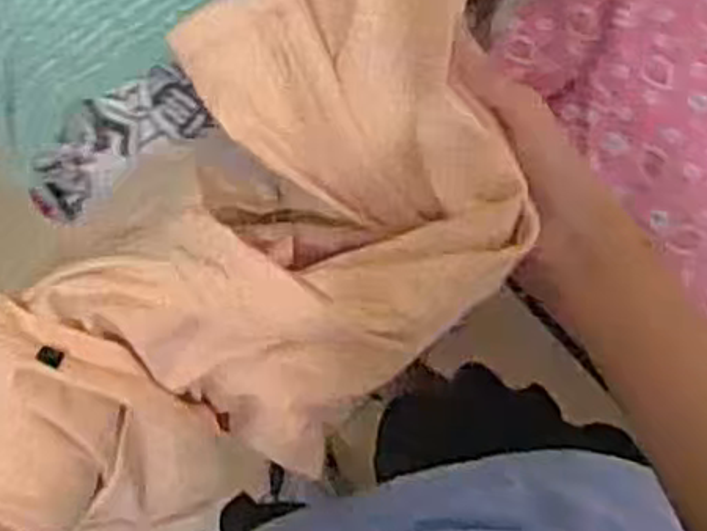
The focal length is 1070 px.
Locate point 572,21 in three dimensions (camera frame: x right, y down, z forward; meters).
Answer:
(0.182, -0.206, 0.916)

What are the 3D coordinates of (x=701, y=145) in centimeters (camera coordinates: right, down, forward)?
(26.5, -9.3, 85.3)

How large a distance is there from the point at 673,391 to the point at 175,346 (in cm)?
22.0

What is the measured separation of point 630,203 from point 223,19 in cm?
45.4

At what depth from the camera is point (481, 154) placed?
18.84 inches

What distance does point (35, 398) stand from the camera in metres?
0.462

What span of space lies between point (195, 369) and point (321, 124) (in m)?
0.130

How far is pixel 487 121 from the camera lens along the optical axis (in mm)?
482

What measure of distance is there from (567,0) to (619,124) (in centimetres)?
12.8

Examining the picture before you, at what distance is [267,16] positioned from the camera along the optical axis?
502 mm

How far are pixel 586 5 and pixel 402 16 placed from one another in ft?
1.624

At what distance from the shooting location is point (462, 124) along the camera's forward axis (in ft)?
1.564

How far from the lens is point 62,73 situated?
851mm

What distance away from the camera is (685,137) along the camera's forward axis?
2.807 ft

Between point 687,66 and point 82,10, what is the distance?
47.9 centimetres

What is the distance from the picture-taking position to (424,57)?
0.465 m

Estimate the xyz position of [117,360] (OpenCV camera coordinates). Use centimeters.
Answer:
(-11.0, 4.4, 49.2)

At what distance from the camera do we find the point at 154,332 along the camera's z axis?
0.476 metres
